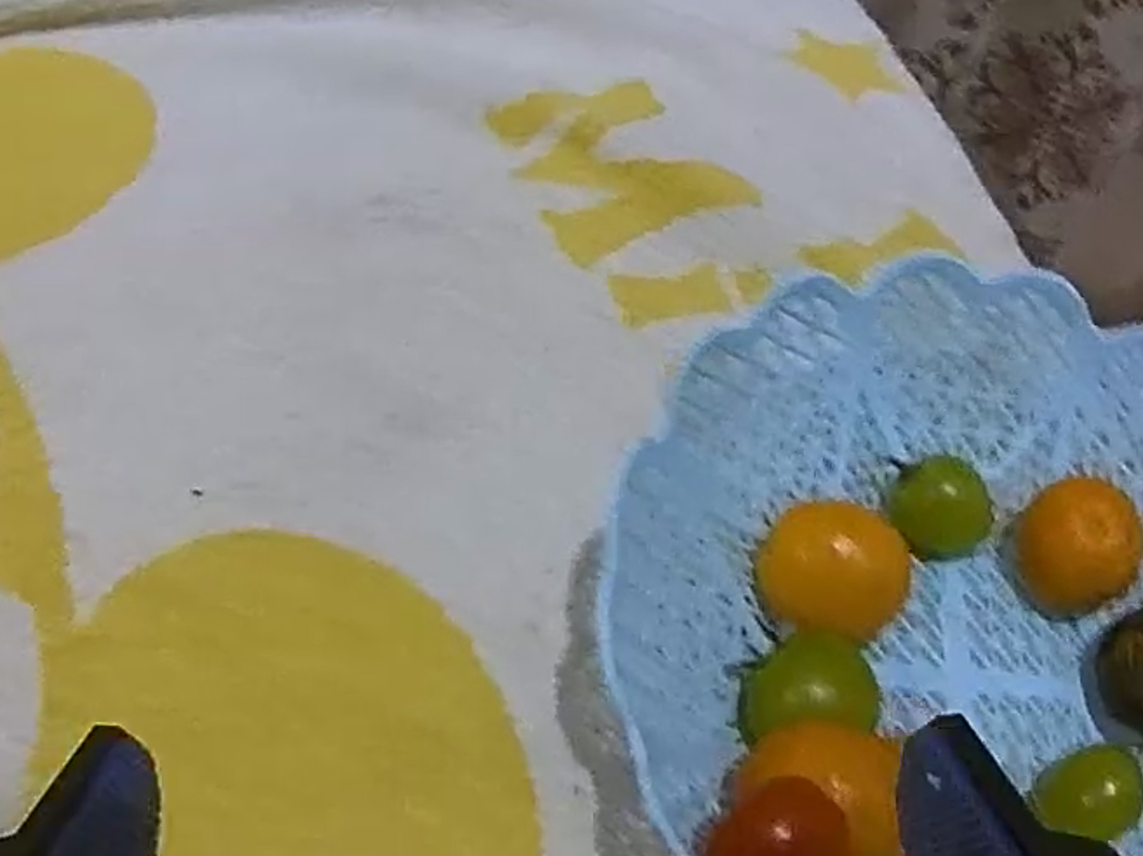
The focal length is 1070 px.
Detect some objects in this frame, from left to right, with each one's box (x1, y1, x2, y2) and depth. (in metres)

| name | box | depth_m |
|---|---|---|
| green fruit | [739, 632, 882, 743] | 0.245 |
| orange fruit | [753, 501, 913, 640] | 0.263 |
| green fruit | [886, 454, 995, 560] | 0.282 |

